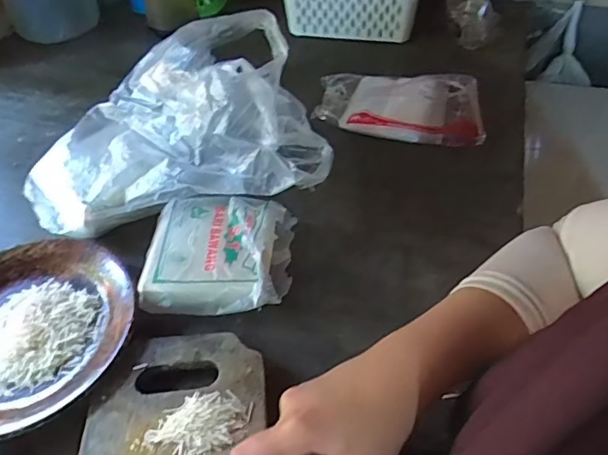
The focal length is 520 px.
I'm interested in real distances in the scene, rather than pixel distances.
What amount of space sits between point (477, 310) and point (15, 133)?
60.3 centimetres

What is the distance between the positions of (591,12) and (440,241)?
0.553 metres

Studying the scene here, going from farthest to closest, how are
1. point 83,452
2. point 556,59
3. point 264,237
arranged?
point 556,59 > point 264,237 > point 83,452

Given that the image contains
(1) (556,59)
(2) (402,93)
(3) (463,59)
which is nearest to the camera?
(2) (402,93)

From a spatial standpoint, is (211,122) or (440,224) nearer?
(211,122)

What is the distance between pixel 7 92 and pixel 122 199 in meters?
0.366

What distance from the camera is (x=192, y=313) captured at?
456mm

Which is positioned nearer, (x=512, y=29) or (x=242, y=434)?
(x=242, y=434)

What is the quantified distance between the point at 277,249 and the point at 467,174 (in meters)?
0.238

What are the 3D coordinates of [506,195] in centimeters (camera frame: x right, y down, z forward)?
(21.8, -3.4, 56.1)

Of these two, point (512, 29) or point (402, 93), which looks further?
point (512, 29)

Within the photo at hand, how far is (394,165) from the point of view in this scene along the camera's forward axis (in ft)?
1.968

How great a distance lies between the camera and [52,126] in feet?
2.165

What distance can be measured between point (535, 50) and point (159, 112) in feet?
2.108

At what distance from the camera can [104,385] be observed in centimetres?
40.2

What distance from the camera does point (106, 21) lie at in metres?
0.867

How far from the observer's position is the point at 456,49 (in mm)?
781

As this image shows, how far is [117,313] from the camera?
1.461 ft

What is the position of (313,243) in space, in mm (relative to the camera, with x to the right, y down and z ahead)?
(9, 16, 517)

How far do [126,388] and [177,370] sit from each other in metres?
0.040

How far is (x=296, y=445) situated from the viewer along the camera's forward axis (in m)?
0.302

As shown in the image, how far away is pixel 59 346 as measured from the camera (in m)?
0.430

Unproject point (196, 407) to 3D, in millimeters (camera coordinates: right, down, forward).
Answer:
(-78, 132, 380)
